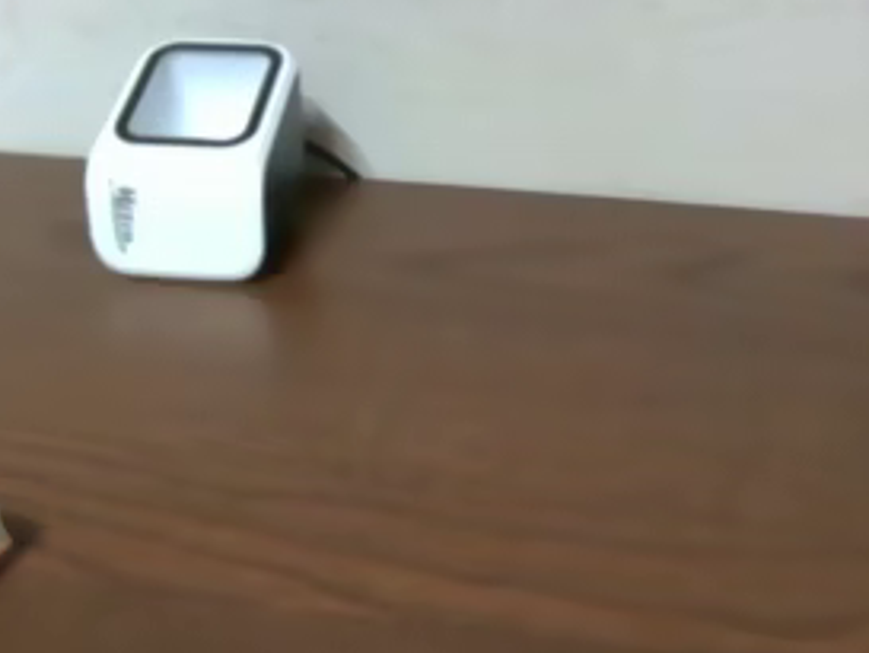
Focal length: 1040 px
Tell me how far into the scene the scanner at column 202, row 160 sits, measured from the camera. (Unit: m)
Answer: 0.477 m.
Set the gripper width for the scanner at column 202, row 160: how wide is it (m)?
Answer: 0.101 m.
